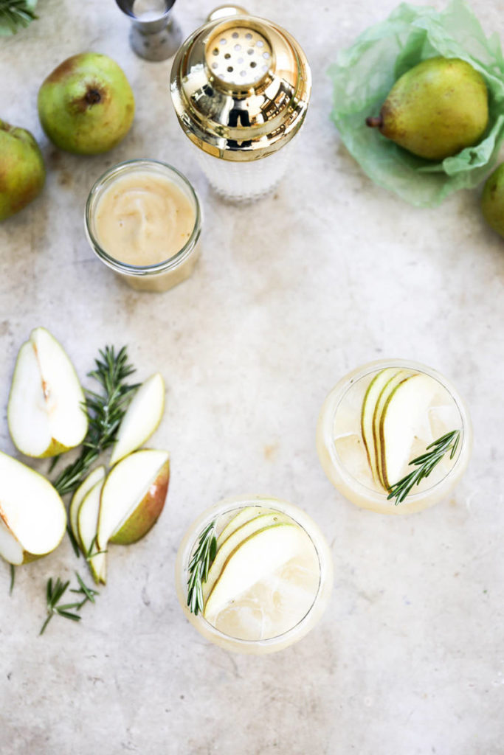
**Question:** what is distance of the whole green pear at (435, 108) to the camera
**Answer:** Maybe 27.2 inches.

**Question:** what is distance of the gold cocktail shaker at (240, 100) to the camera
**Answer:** Maybe 24.0 inches.

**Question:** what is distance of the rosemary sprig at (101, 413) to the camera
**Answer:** Maybe 28.2 inches.

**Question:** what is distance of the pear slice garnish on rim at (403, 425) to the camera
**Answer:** Maybe 24.8 inches.

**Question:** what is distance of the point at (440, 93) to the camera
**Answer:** Maybe 27.1 inches.

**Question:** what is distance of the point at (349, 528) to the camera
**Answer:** Maybe 28.2 inches.

